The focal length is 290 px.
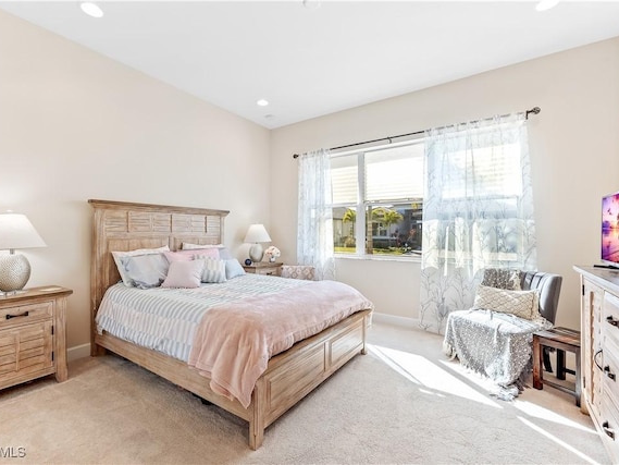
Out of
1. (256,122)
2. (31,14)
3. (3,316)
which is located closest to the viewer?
(3,316)

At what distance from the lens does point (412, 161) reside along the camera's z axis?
394 centimetres

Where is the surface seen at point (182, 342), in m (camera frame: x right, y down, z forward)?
(-0.89, 0.77, 2.00)

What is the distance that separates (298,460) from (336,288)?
1.44 m

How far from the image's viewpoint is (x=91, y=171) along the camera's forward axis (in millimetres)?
2882

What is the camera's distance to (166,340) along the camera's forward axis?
210 cm

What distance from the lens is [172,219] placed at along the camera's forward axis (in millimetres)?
3551

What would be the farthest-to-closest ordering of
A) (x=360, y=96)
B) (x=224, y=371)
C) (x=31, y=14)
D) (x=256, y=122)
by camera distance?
1. (x=256, y=122)
2. (x=360, y=96)
3. (x=31, y=14)
4. (x=224, y=371)

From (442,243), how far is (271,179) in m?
3.00

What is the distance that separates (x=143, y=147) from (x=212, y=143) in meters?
1.04

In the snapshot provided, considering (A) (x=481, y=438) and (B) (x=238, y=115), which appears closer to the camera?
(A) (x=481, y=438)

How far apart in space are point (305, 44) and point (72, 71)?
2.26m

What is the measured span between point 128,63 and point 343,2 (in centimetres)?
238

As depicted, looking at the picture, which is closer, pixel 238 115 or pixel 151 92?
pixel 151 92

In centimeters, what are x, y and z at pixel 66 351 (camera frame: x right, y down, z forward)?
(-226, 110, 263)

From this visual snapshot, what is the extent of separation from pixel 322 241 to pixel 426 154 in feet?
6.09

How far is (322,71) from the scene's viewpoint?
328 centimetres

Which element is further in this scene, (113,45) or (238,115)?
(238,115)

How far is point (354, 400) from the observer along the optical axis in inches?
86.0

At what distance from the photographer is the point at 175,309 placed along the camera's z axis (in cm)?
214

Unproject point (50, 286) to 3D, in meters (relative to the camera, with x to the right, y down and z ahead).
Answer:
(-2.31, 0.48, 2.51)

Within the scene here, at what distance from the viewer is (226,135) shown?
14.3ft

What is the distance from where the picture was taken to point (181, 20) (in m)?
2.45
